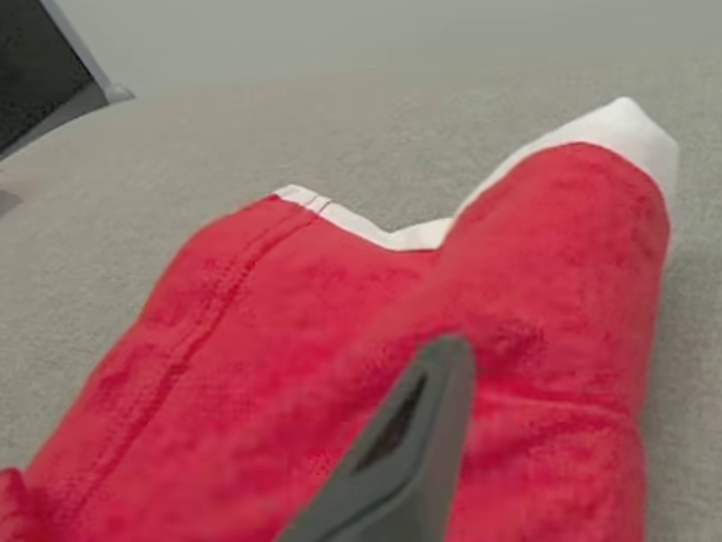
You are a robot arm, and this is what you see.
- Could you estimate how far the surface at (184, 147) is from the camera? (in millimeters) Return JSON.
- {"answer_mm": 511}
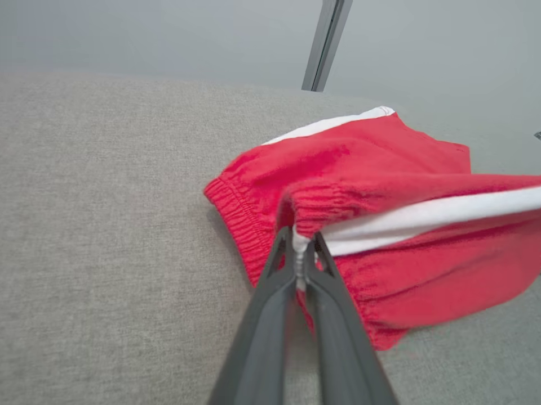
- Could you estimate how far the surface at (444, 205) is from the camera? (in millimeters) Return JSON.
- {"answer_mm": 130}
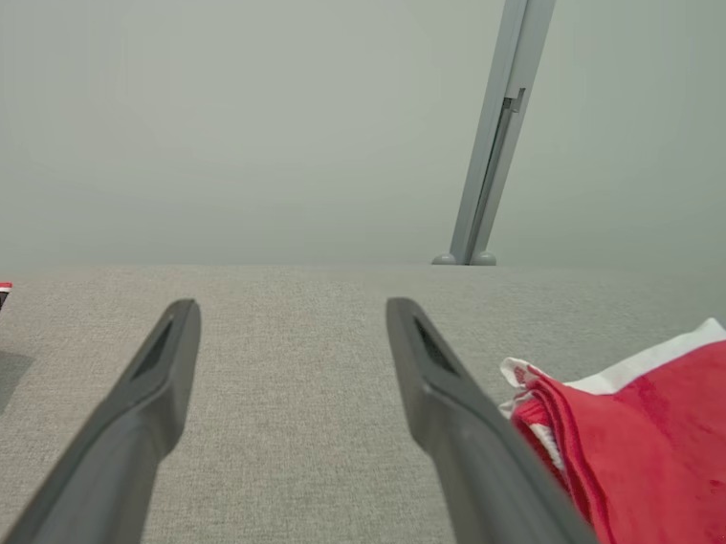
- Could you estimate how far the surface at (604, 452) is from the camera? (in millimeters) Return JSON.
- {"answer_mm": 220}
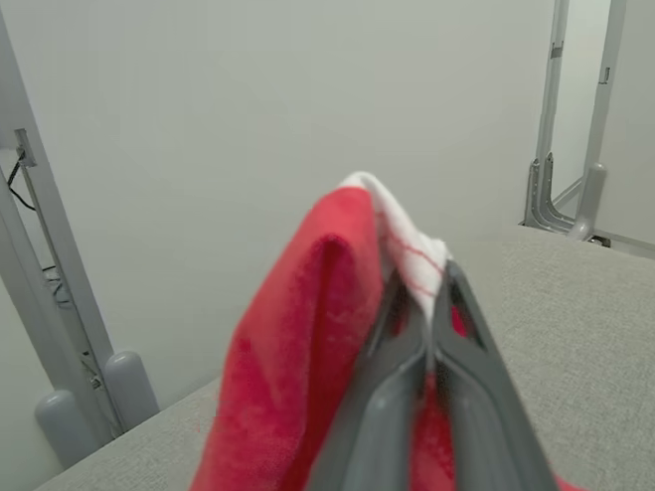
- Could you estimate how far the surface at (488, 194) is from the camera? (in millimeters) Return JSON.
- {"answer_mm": 1038}
